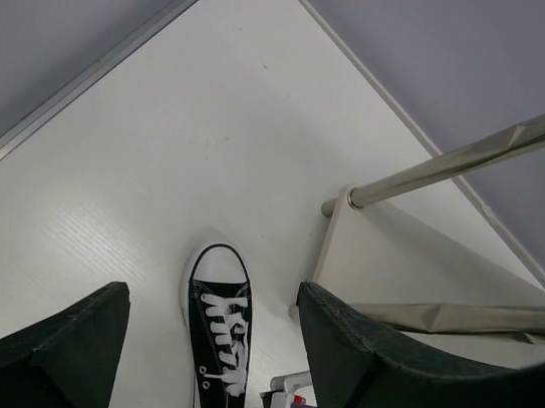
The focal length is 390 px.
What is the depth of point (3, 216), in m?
0.43
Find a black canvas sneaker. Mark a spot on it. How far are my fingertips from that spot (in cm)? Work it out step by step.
Where the fingertips would meet: at (213, 289), depth ≈ 14.9 cm
Black canvas sneaker: at (216, 283), depth ≈ 47.2 cm
Forward = object depth - fingertip depth = 47.2 - 14.9 = 32.3 cm
Right of the fingertips ≈ -0.9 cm
Down from the fingertips ≈ 2.8 cm
Total distance = √(forward² + right² + down²) = √(32.3² + (-0.9)² + 2.8²) = 32.4 cm
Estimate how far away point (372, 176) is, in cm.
61.8
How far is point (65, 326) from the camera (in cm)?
9.8
